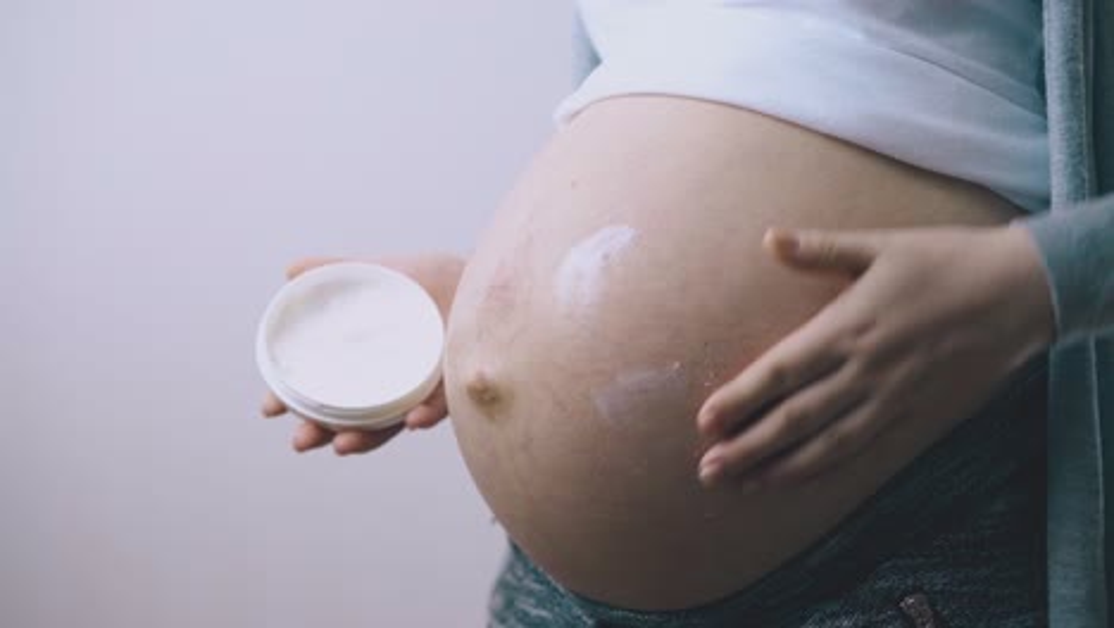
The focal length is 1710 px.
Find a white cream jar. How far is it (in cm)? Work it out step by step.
Location: (351, 346)
Edges: (255, 343), (441, 346)
Size in pixels = √((441 − 255)² + (346 − 343)²) = 186 px
Actual size ≈ 8.4 cm
Distance from the camera = focal length × actual size / size in pixels = 1710 × 8.4 / 186 = 77.2 cm
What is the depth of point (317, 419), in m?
0.758
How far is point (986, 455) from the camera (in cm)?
61.8
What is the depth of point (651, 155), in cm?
63.8
